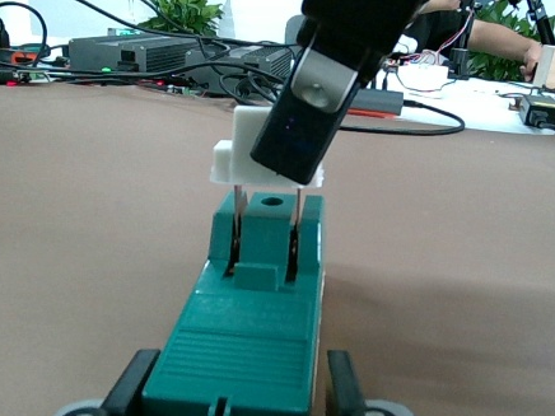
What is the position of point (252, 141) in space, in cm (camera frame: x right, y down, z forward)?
(-0.8, -2.3, 17.0)

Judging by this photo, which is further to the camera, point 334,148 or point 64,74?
point 64,74

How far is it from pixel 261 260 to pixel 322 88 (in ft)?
0.224

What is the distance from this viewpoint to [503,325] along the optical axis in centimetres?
21.9

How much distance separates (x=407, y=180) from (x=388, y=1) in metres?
0.277

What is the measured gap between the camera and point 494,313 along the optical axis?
227 millimetres

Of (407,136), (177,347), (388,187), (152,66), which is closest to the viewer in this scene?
(177,347)

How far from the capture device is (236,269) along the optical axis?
0.175 m

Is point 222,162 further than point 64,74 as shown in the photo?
No

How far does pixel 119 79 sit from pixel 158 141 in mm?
269

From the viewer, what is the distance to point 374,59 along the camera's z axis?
14.2 cm

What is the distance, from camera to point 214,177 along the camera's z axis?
0.598 ft

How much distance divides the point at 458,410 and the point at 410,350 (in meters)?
0.033

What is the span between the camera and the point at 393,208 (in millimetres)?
340

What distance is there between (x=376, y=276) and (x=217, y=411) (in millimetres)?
144

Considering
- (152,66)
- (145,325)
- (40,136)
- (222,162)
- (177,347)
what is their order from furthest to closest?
1. (152,66)
2. (40,136)
3. (145,325)
4. (222,162)
5. (177,347)

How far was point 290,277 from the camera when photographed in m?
0.181

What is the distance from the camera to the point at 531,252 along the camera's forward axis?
290 millimetres

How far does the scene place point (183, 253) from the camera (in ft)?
0.849

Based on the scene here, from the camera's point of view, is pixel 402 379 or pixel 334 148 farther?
pixel 334 148

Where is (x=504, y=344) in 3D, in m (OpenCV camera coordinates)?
(0.096, 0.058, 0.206)

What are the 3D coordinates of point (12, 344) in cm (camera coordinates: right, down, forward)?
(-10.0, 5.1, 18.6)

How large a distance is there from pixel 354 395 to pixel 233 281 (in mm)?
64
